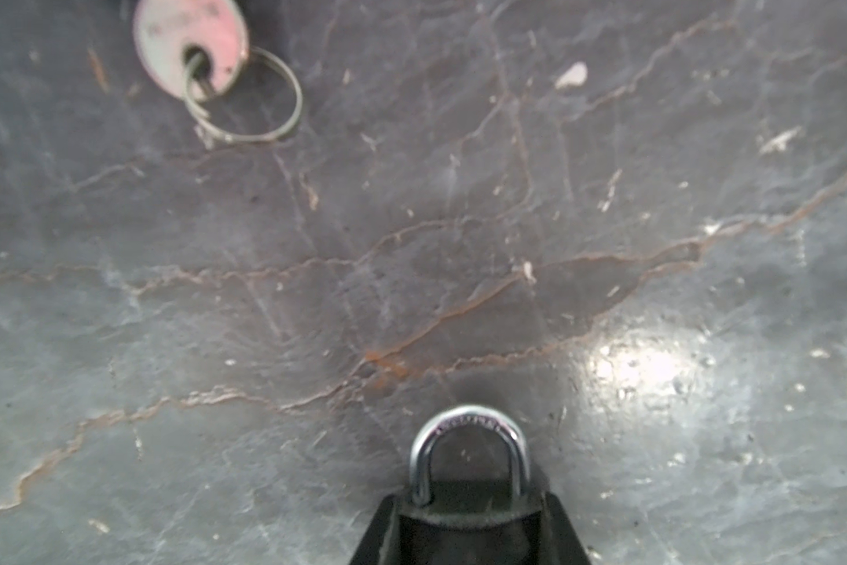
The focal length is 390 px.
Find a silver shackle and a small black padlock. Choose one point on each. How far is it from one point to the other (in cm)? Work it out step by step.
Silver shackle: pixel (470, 415), depth ≈ 9.0 cm
Small black padlock: pixel (470, 521), depth ≈ 8.2 cm
Difference across the image ≈ 1.9 cm
Depth difference = 9.0 - 8.2 = 0.8 cm
Distance = √(difference across the image² + depth difference²) = √(1.9² + 0.8²) = 2.1 cm
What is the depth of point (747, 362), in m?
0.09
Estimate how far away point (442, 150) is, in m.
0.07
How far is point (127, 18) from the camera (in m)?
0.07
